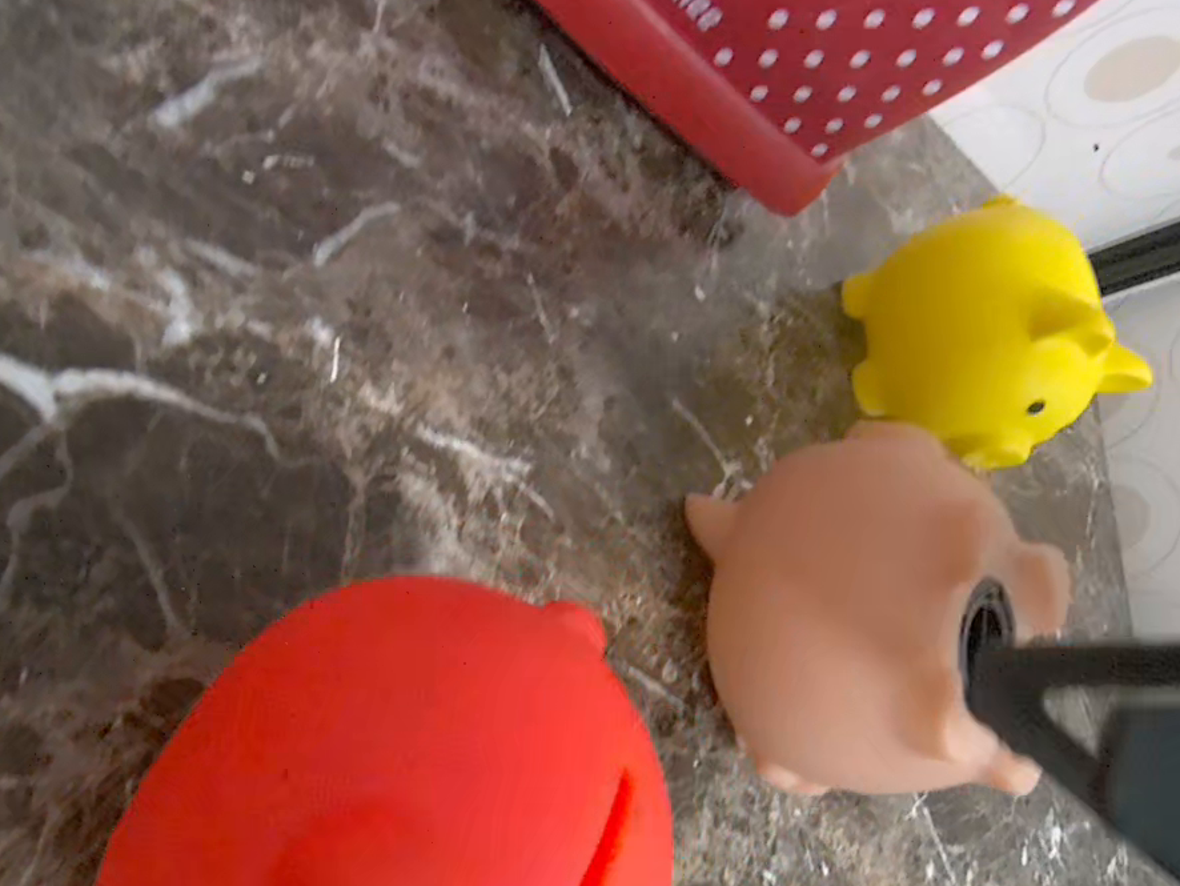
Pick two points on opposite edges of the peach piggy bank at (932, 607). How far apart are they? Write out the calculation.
Real size ≈ 11.8 cm
Opposite edges: (709, 611), (1067, 606)
Size in the image = √((1067 - 709)² + (611 - 606)²) = 358 px
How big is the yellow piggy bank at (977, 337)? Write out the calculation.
Real size ≈ 11.1 cm
Opposite edges: (916, 235), (1040, 442)
Size in the image = √((1040 - 916)² + (442 - 235)²) = 241 px
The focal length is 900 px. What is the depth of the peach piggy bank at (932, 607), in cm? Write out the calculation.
Depth = focal length · real size / size in the image = 900 · 11.8 / 358 = 29.7 cm
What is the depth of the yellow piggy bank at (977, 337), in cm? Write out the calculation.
Depth = focal length · real size / size in the image = 900 · 11.1 / 241 = 41.5 cm
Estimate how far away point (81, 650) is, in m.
0.202
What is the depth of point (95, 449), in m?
0.212
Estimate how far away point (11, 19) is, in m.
0.219
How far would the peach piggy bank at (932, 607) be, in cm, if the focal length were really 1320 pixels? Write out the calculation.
Depth = focal length · real size / size in the image = 1320 · 11.8 / 358 = 43.5 cm
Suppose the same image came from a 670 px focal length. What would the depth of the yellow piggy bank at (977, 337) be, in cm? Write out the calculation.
Depth = focal length · real size / size in the image = 670 · 11.1 / 241 = 30.9 cm
